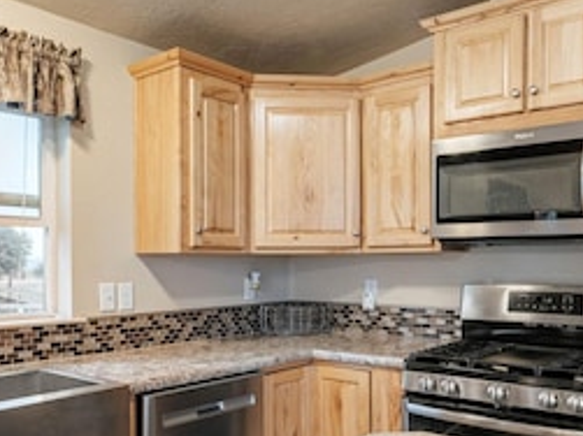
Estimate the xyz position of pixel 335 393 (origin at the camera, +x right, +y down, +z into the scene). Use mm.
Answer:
(186, 776, 2657)

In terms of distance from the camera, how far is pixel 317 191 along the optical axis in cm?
298

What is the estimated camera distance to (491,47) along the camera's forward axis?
2.59 meters

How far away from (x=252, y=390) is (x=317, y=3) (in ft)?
5.54

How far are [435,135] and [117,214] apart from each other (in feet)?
4.69

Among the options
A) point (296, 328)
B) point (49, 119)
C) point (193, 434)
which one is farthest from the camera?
point (296, 328)

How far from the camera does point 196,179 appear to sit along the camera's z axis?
8.89 feet

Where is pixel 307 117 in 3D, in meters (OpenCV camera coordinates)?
(0.07, -0.46, 3.01)

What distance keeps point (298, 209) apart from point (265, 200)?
0.53 feet

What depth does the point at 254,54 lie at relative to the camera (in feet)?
10.8

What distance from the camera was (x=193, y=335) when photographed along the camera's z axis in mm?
3016

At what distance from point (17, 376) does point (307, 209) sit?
148cm

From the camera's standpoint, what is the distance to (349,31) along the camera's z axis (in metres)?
3.13

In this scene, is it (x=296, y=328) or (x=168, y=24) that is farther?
(x=296, y=328)

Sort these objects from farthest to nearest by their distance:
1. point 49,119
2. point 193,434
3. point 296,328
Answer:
point 296,328 → point 49,119 → point 193,434

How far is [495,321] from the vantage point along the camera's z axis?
2858mm

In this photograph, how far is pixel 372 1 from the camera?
2866 millimetres

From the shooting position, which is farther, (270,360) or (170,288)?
(170,288)

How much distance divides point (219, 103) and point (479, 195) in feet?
3.95

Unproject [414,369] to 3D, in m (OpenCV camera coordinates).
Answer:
(0.47, 0.60, 2.38)

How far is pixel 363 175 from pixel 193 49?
103 centimetres

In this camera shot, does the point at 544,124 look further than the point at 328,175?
No

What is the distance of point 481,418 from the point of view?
218 cm
